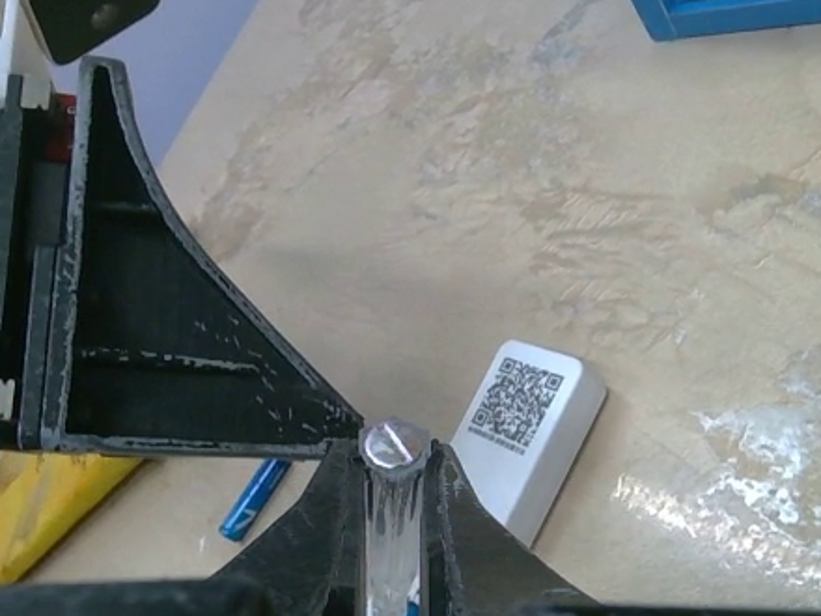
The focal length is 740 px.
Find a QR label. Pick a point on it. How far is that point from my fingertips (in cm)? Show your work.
Where the fingertips would meet: pixel (395, 460), depth ≈ 14.9 cm
QR label: pixel (510, 415), depth ≈ 23.7 cm
Ahead = object depth − fingertip depth = 23.7 − 14.9 = 8.8 cm
Right of the fingertips ≈ 3.6 cm
Down from the fingertips ≈ -0.4 cm
Total distance = √(ahead² + right² + down²) = √(8.8² + 3.6² + (-0.4)²) = 9.5 cm
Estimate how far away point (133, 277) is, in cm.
19.0
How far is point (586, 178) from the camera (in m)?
0.290
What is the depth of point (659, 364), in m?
0.236
